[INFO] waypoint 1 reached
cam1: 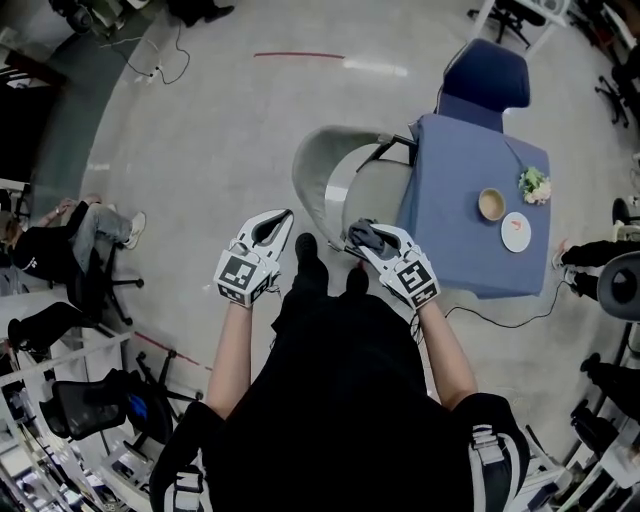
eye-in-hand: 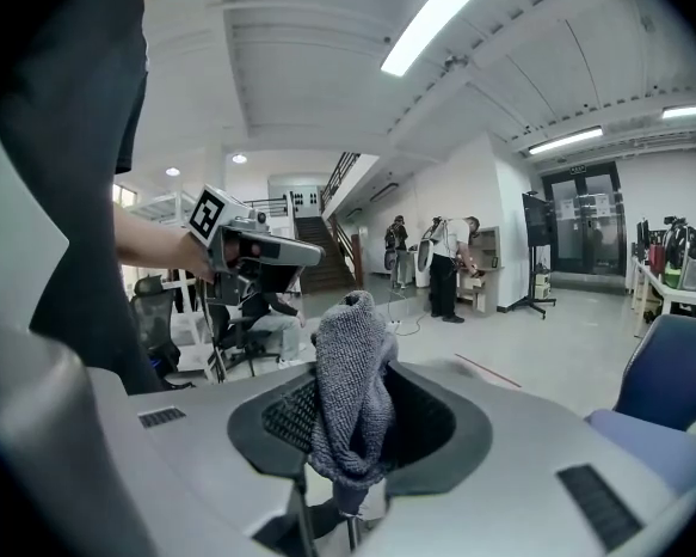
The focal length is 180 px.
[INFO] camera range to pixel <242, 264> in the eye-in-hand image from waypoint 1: 23 cm
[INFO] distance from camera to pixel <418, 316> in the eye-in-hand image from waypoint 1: 295 cm
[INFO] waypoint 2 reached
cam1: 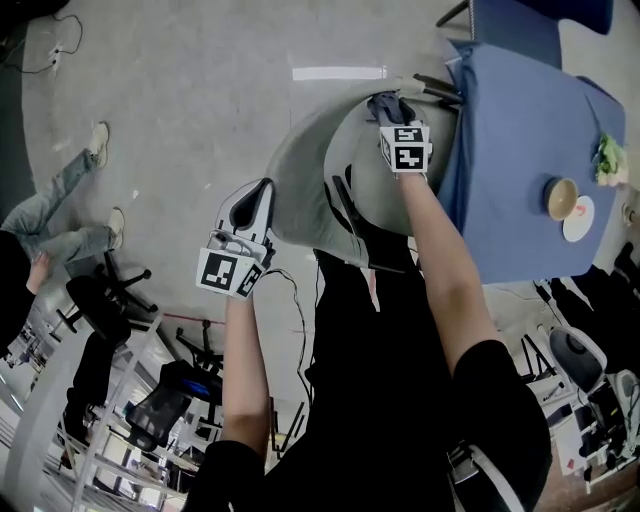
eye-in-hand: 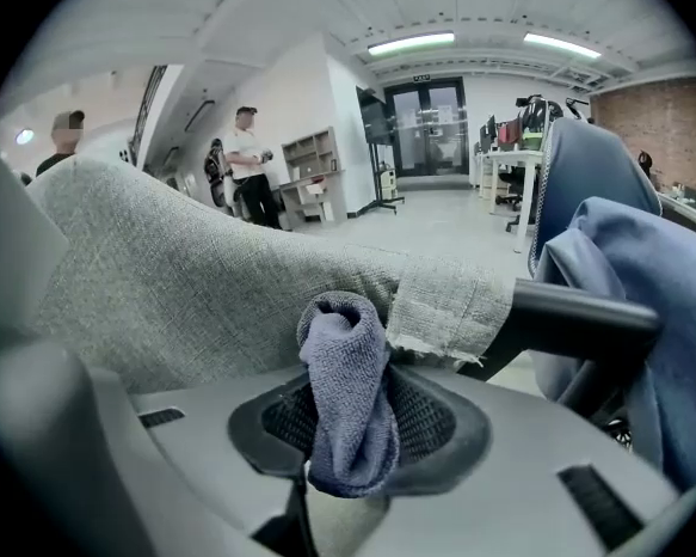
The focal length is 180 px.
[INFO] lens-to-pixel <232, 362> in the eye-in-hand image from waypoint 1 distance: 181 cm
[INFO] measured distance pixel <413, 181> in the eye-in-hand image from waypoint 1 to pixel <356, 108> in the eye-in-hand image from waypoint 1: 250 cm
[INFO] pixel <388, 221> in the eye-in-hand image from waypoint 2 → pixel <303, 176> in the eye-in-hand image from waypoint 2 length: 160 cm
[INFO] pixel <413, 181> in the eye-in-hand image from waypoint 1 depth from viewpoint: 383 cm
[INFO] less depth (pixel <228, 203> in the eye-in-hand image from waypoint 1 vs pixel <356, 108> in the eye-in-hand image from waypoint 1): pixel <228, 203> in the eye-in-hand image from waypoint 1
